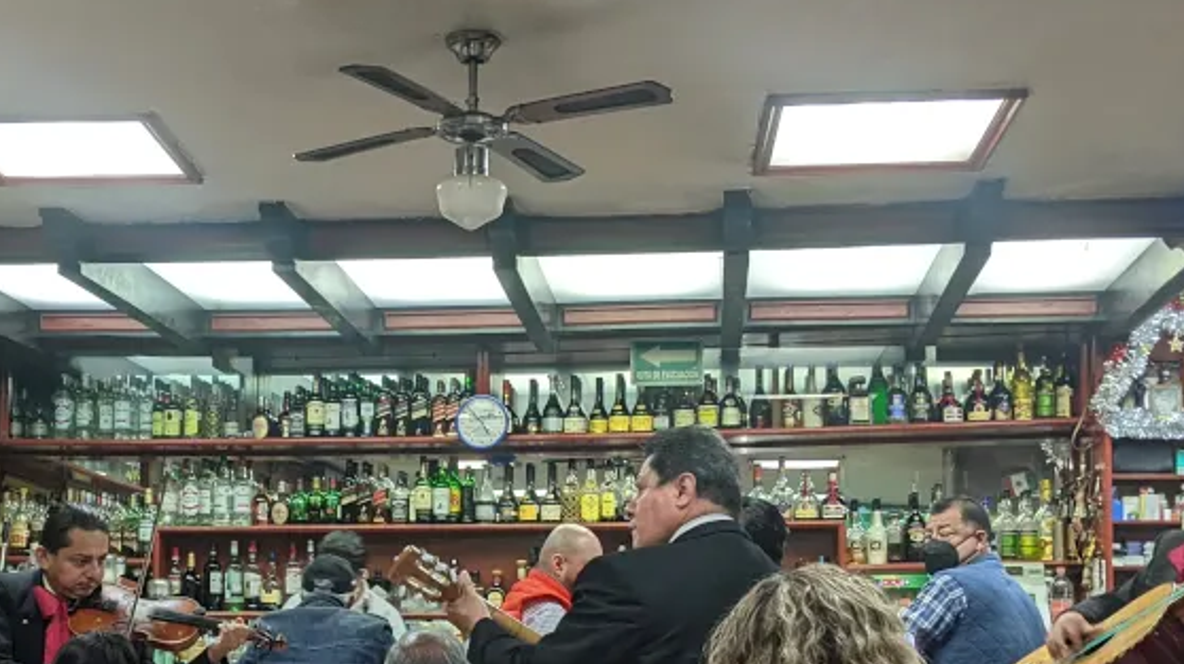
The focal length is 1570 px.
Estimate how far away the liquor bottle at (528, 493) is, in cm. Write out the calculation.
Opposite edges: (528, 462), (528, 522)
True size ≈ 32.5 cm
Apparent size = 522 − 462 = 60 px
Depth = focal length × true size / apparent size = 1570 × 32.5 / 60 = 850.4 cm
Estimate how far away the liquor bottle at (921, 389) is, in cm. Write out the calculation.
Opposite edges: (920, 362), (919, 423)
True size ≈ 33.0 cm
Apparent size = √((920 − 919)² + (423 − 362)²) = 61 px
Depth = focal length × true size / apparent size = 1570 × 33.0 / 61 = 849.3 cm
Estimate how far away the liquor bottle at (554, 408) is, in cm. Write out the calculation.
Opposite edges: (555, 376), (551, 433)
True size ≈ 32.7 cm
Apparent size = √((555 − 551)² + (433 − 376)²) = 57 px
Depth = focal length × true size / apparent size = 1570 × 32.7 / 57 = 900.7 cm
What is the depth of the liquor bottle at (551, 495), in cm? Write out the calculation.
Opposite edges: (543, 461), (555, 523)
True size ≈ 33.9 cm
Apparent size = √((555 − 543)² + (523 − 461)²) = 63 px
Depth = focal length × true size / apparent size = 1570 × 33.9 / 63 = 844.8 cm
